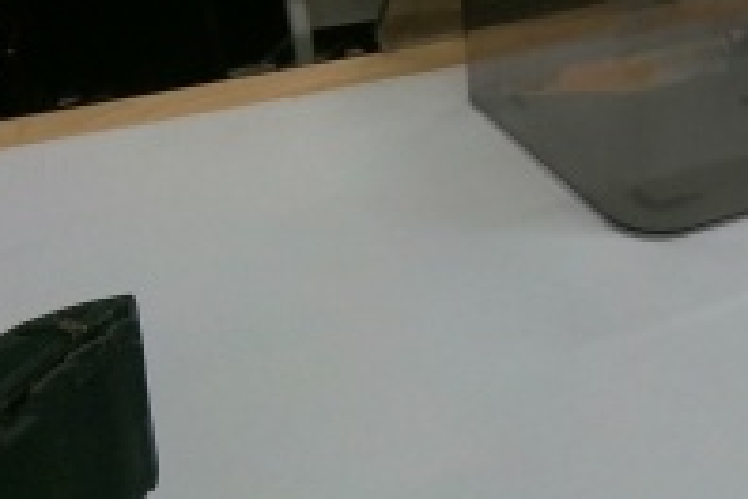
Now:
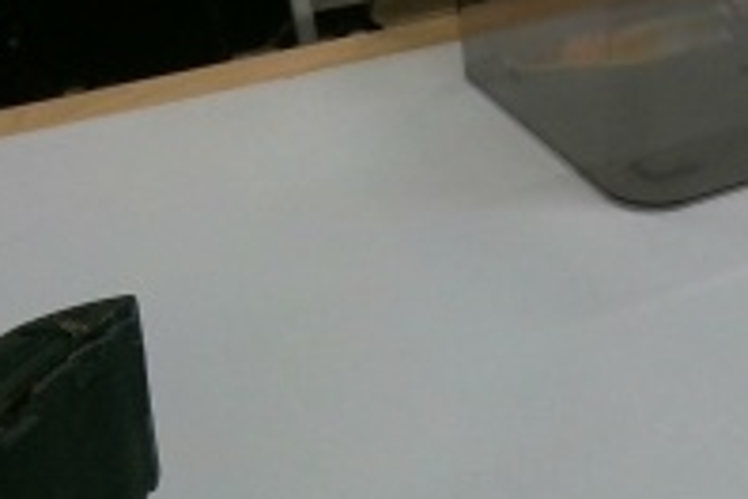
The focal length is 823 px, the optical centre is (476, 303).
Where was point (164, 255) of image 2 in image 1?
[168, 268]
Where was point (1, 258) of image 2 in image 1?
[6, 268]
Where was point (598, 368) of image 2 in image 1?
[599, 390]
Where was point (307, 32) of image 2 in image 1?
[305, 50]
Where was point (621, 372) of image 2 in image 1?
[621, 394]
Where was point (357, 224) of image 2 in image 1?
[360, 243]
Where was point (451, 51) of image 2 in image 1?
[457, 74]
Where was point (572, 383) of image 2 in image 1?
[573, 405]
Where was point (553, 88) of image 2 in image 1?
[556, 114]
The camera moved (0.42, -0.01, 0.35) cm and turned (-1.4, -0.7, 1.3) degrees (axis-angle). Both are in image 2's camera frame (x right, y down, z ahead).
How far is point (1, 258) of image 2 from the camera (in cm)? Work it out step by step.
Same point in image 1: (6, 268)
Lens distortion: small
Without the rotation = (6, 268) rotated by (1.4, 0.7, -1.3) degrees = (18, 259)
Shift in x = 18 − 1 = 17 px
Pixels from centre = 18 − 476 = -458 px
Depth = (focal length × move right − pixels from centre × move ahead) / shift = (823 × 0.42 − (-458) × 0.35) / 17 = (345.66 − (-160.3)) / 17 = 505.96 / 17 = 29.8 cm
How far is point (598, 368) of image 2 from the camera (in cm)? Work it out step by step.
Same point in image 1: (599, 390)
Lens distortion: small
Without the rotation = (599, 390) rotated by (1.4, 0.7, -1.3) degrees = (611, 367)
Shift in x = 611 − 598 = 13 px
Pixels from centre = 611 − 476 = 135 px
Depth = (focal length × move right − pixels from centre × move ahead) / shift = (823 × 0.42 − 135 × 0.35) / 13 = (345.66 − 47.25) / 13 = 298.41 / 13 = 23.0 cm
